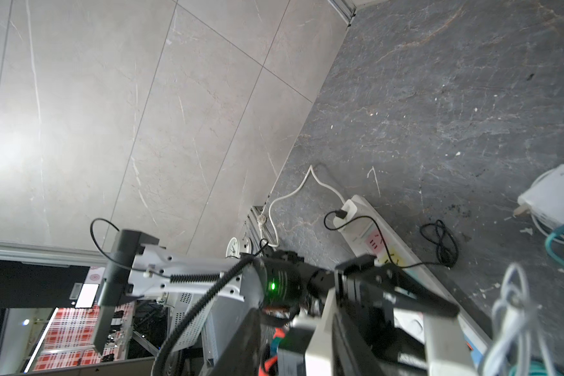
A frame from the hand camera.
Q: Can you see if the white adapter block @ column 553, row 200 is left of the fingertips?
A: no
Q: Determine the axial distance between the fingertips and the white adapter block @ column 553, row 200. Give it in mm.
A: 140 mm
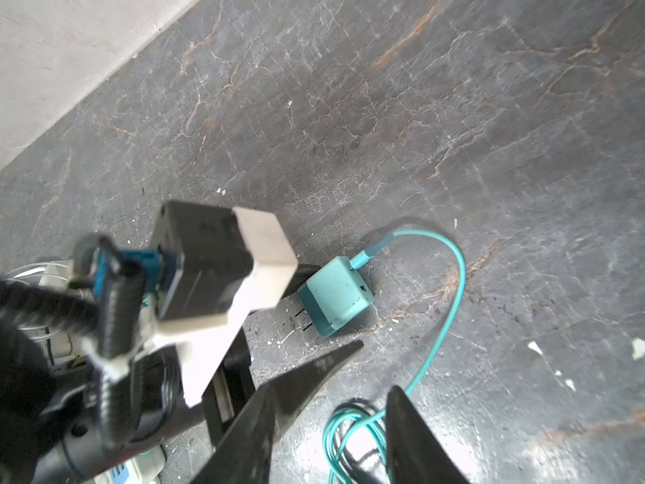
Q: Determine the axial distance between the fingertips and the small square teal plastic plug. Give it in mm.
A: 103 mm
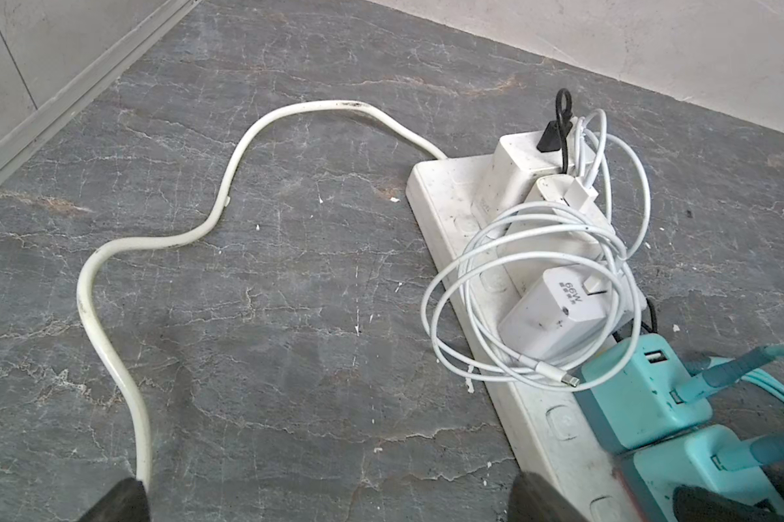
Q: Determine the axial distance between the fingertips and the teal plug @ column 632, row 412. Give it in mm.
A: 89 mm
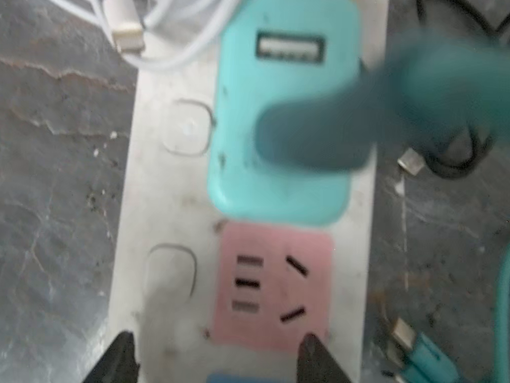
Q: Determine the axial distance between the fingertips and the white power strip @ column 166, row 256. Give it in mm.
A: 18 mm
